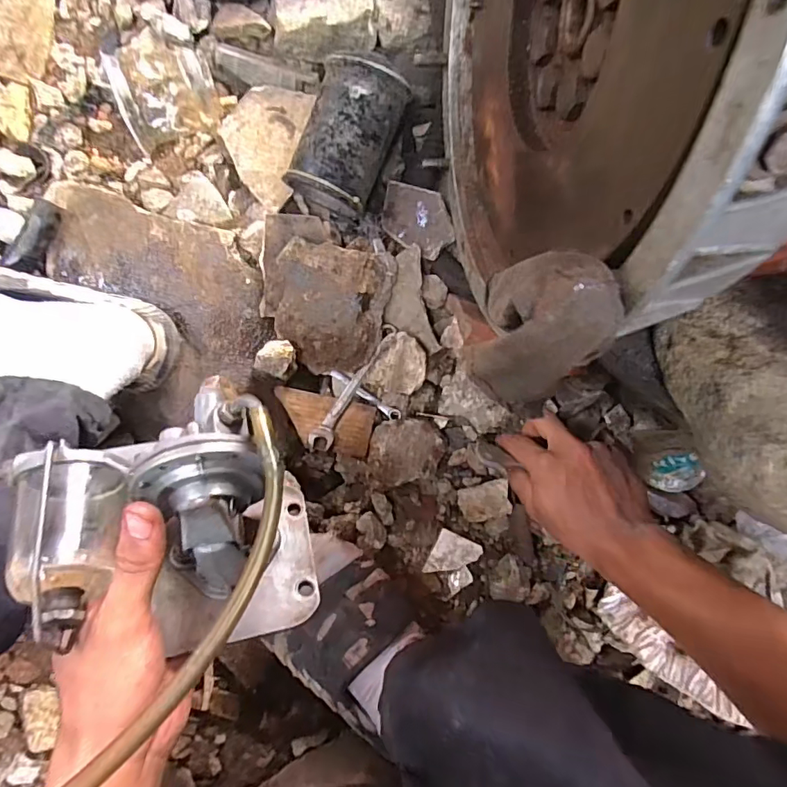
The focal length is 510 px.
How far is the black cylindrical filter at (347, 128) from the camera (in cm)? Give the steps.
Edge pixels: (375, 60), (322, 210)
True size across the view ≈ 14.6 cm
Size in the image = √((375 - 322)² + (210 - 60)²) = 159 px
Depth = focal length × true size / size in the image = 510 × 14.6 / 159 = 46.8 cm
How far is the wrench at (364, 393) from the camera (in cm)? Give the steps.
Edge pixels: (330, 371), (399, 419)
True size across the view ≈ 8.3 cm
Size in the image = √((399 - 330)² + (419 - 371)²) = 84 px
Depth = focal length × true size / size in the image = 510 × 8.3 / 84 = 50.4 cm
